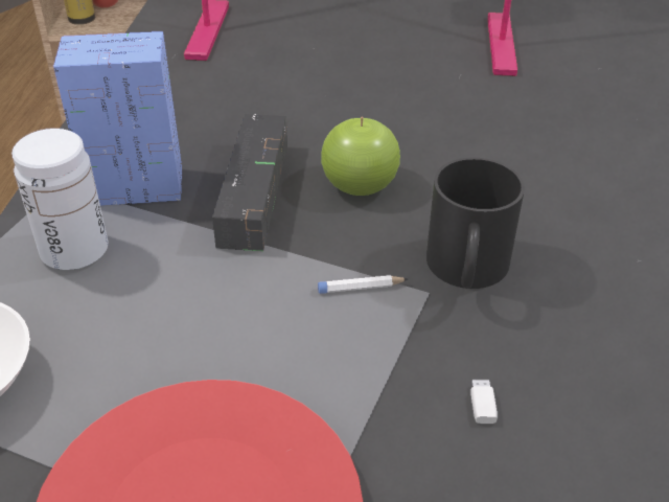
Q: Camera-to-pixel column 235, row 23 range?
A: Around 1194 mm.
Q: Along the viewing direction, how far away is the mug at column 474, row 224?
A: That's 736 mm.
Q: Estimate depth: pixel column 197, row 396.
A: 676 mm.
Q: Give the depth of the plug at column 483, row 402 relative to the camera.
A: It's 679 mm away.
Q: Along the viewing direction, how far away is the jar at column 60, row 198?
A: Around 743 mm.
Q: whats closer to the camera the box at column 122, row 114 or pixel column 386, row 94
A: The box at column 122, row 114.
